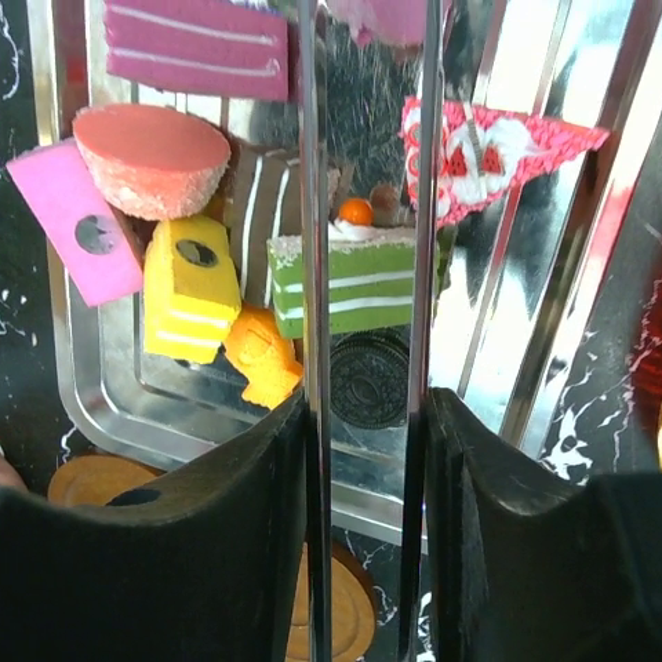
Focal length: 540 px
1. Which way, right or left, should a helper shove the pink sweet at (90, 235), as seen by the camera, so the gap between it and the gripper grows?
left
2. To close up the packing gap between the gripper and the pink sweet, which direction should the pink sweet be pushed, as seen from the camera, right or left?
right
